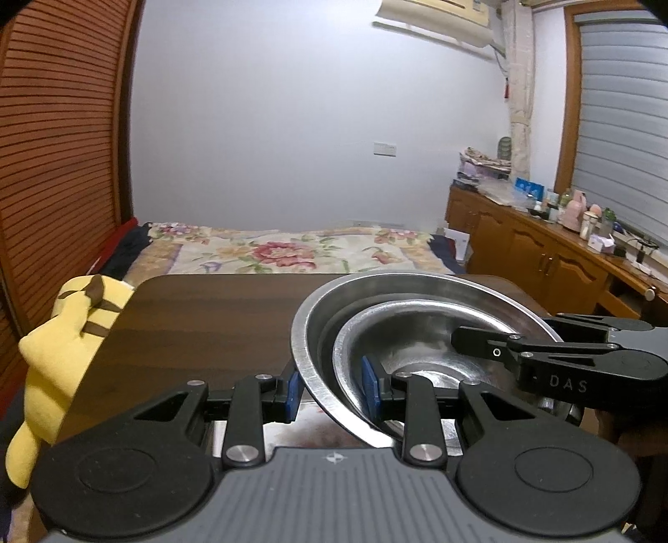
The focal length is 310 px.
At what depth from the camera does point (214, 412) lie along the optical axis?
0.296 ft

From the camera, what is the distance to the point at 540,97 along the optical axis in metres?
1.524

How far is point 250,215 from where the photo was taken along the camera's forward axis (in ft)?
6.808

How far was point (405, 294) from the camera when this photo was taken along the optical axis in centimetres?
21.3

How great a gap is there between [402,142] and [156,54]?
6.206ft

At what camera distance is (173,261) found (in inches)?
40.15

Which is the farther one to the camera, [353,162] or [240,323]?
[353,162]

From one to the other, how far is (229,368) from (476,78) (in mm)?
2580

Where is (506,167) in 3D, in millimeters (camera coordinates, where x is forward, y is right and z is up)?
(1876, 1196, 889)

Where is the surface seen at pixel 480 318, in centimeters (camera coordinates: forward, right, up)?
(20.3, 9.9, -1.9)

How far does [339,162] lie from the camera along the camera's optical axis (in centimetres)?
201.8

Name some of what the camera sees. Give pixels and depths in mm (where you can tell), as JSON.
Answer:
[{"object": "floral cover", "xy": [284, 251], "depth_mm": 1258}, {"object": "dark wooden table", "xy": [201, 318], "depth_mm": 364}, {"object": "yellow plush toy", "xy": [63, 334]}, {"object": "smaller bowl", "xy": [413, 330], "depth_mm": 204}, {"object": "large outer bowl", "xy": [418, 288], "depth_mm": 214}]

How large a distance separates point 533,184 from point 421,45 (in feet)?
4.149

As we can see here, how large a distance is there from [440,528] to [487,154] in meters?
2.650

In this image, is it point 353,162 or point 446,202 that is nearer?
point 353,162

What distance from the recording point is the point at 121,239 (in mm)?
975

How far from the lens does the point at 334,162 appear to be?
201.2 centimetres

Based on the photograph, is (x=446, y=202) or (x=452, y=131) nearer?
(x=452, y=131)
